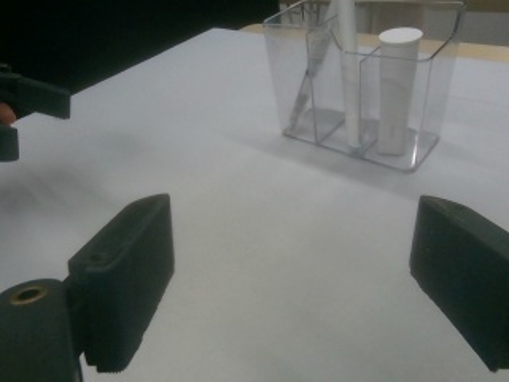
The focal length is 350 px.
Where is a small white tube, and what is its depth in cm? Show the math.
Position in the image: (400, 38)
Edge pixels: (396, 154), (401, 27)
Apparent size = sqrt((401 - 396)^2 + (154 - 27)^2) = 127 px
Actual size: about 8.6 cm
Distance from the camera = focal length * actual size / apparent size = 350 * 8.6 / 127 = 23.7 cm
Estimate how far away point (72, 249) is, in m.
0.26
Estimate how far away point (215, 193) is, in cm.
28.1
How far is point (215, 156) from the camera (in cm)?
32.1
